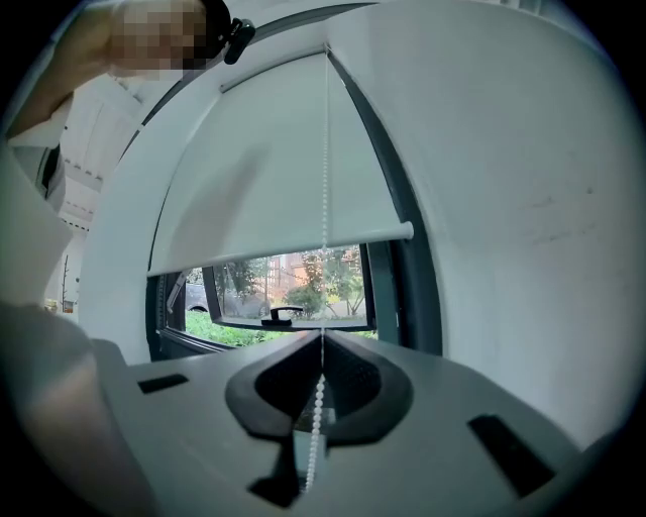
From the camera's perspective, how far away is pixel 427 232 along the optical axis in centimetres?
18.4

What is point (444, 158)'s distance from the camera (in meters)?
0.11

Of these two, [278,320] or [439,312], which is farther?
[278,320]

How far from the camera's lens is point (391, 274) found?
22.2 centimetres

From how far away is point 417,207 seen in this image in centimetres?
19.8

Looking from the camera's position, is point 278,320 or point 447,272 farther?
point 278,320

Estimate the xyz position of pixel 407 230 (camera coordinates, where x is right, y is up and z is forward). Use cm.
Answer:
(11.7, 3.5, 19.5)

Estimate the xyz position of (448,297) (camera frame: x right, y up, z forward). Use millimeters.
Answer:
(146, -48, 145)

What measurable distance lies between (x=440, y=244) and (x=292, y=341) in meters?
0.19

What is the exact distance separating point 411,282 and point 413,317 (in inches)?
1.86

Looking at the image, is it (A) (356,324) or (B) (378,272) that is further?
(A) (356,324)

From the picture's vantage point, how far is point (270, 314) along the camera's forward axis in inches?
20.05

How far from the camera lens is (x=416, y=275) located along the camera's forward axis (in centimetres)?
18.0

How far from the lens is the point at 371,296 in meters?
0.41

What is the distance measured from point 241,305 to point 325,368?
565 millimetres

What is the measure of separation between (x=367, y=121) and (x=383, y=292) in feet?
1.14

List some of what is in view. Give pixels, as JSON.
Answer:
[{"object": "window handle", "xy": [275, 319]}]

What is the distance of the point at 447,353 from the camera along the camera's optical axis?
0.449 feet
